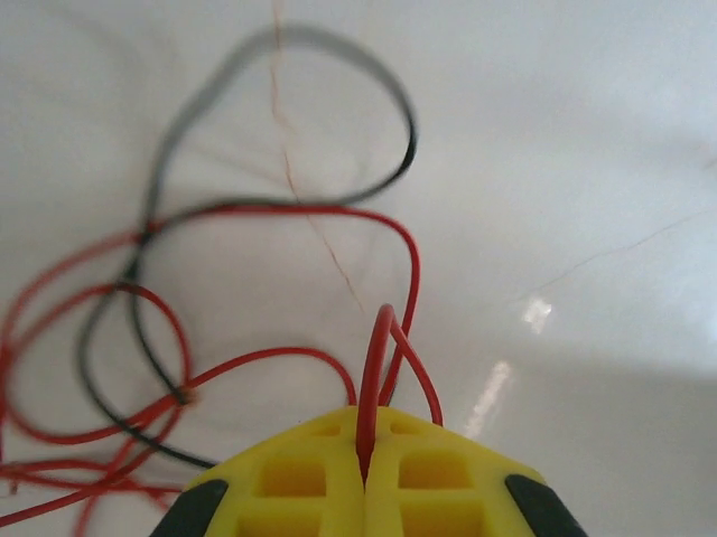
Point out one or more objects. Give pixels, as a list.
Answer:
- thin red cable (280, 210)
- thin black cable (336, 50)

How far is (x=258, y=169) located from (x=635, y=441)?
19.6 cm

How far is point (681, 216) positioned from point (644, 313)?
48 millimetres

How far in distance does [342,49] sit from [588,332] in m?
0.158

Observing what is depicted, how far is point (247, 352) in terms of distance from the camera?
0.170 m

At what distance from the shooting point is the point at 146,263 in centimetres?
16.7

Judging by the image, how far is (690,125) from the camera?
7.78 inches

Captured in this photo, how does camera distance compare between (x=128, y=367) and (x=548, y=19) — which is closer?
(x=128, y=367)

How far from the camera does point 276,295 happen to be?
17.2cm

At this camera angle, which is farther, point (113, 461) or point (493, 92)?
point (493, 92)

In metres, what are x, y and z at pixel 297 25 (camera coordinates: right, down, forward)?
(-0.025, -0.099, 0.178)

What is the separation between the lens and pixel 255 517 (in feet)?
0.193

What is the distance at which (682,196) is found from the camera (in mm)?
196

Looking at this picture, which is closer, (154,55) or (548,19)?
(154,55)

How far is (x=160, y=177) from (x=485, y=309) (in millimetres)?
140

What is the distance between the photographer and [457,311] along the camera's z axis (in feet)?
0.593

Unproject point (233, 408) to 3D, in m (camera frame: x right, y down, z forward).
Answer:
(-0.048, 0.054, 0.168)

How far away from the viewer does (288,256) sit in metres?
0.174
